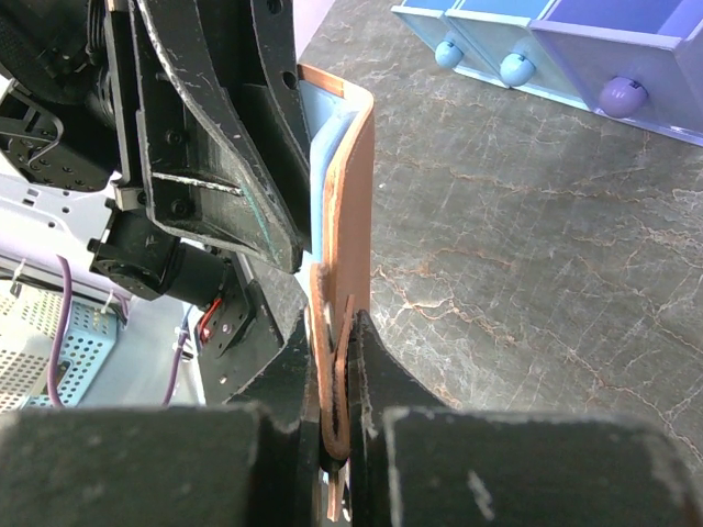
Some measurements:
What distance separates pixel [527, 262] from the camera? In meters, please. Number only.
0.268
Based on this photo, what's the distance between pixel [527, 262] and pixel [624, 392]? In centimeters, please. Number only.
8.5
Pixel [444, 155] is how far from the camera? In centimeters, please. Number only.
35.8
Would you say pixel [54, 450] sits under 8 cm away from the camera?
Yep
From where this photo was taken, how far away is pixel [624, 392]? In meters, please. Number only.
0.207
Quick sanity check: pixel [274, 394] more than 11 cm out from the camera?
Nope
